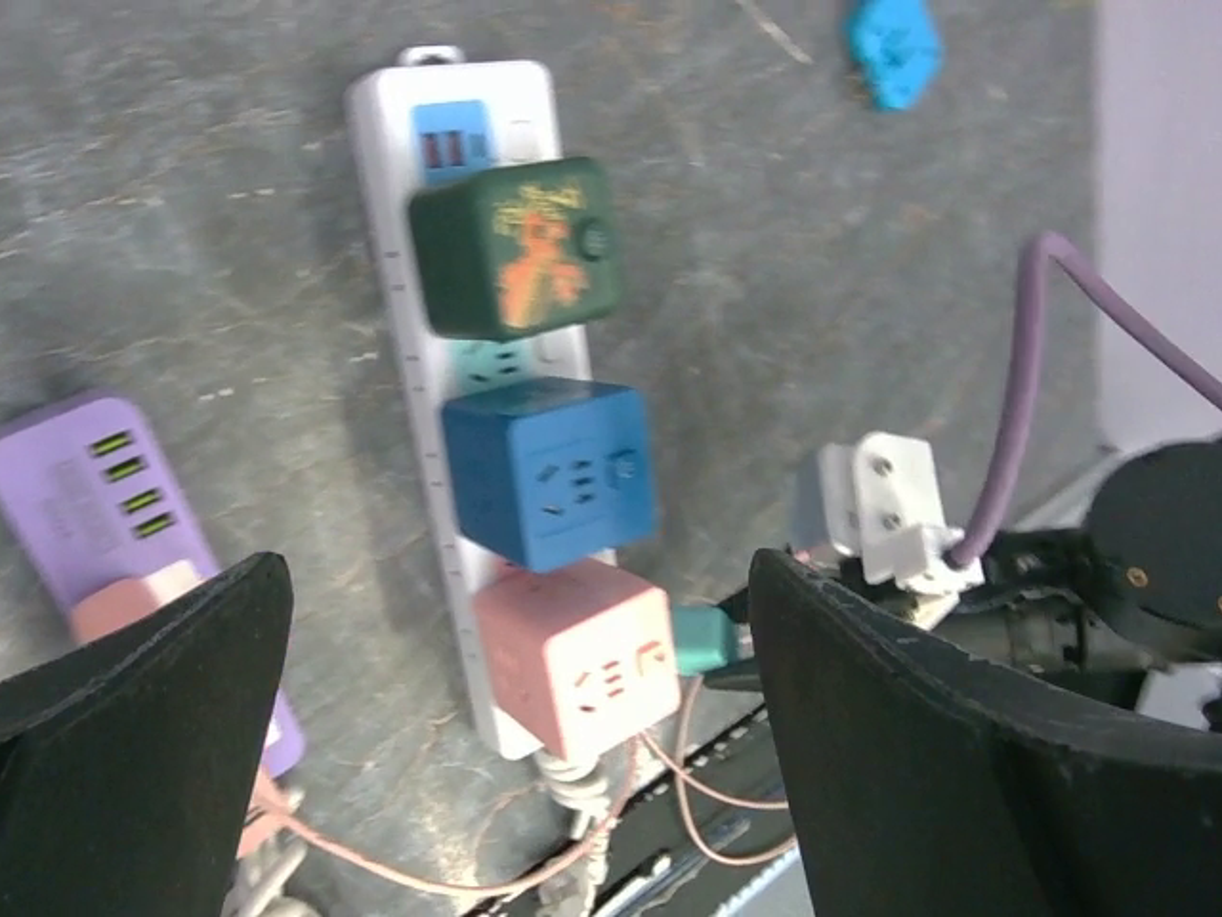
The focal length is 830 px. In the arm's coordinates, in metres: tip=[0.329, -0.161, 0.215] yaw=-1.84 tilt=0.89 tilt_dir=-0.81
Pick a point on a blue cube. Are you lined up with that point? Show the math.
Blue cube: at (545, 434)
Where the gripper would land, going straight down: (239, 443)
Offset right in the picture ≈ 0.085 m
Offset up in the picture ≈ 0.006 m
Picture right, in the arm's axes = (cos(yaw), sin(yaw)) = (cos(-1.84), sin(-1.84)) = (-0.266, -0.964)
Picture up, in the arm's axes = (-sin(yaw), cos(yaw)) = (0.964, -0.266)
Move = offset right * picture right + offset up * picture up = 0.085 * (-0.266, -0.964) + 0.006 * (0.964, -0.266) = (-0.017, -0.084) m
Goal = tip + move = (0.329, -0.161) + (-0.017, -0.084) = (0.312, -0.245) m
Distance to move = sqrt((-0.017)^2 + (-0.084)^2) = 0.086 m
Lined up (within 0.02 m)? 0.086 >= 0.02, so no
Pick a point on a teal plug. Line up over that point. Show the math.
Teal plug: at (701, 629)
Where the gripper would land, going straight down: (239, 443)
Offset right in the picture ≈ 0.198 m
Offset up in the picture ≈ -0.100 m
Picture right, in the arm's axes = (cos(yaw), sin(yaw)) = (cos(-1.84), sin(-1.84)) = (-0.266, -0.964)
Picture up, in the arm's axes = (-sin(yaw), cos(yaw)) = (0.964, -0.266)
Move = offset right * picture right + offset up * picture up = 0.198 * (-0.266, -0.964) + (-0.100) * (0.964, -0.266) = (-0.149, -0.164) m
Goal = tip + move = (0.329, -0.161) + (-0.149, -0.164) = (0.180, -0.325) m
Distance to move = sqrt((-0.149)^2 + (-0.164)^2) = 0.222 m
Lined up to begin with (within 0.02 m)? 0.222 >= 0.02, so no
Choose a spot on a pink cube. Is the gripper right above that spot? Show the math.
Pink cube: at (577, 619)
Where the gripper would land, going straight down: (239, 443)
Offset right in the picture ≈ 0.103 m
Offset up in the picture ≈ -0.067 m
Picture right, in the arm's axes = (cos(yaw), sin(yaw)) = (cos(-1.84), sin(-1.84)) = (-0.266, -0.964)
Picture up, in the arm's axes = (-sin(yaw), cos(yaw)) = (0.964, -0.266)
Move = offset right * picture right + offset up * picture up = 0.103 * (-0.266, -0.964) + (-0.067) * (0.964, -0.266) = (-0.092, -0.081) m
Goal = tip + move = (0.329, -0.161) + (-0.092, -0.081) = (0.237, -0.242) m
Distance to move = sqrt((-0.092)^2 + (-0.081)^2) = 0.123 m
Lined up (within 0.02 m)? 0.123 >= 0.02, so no
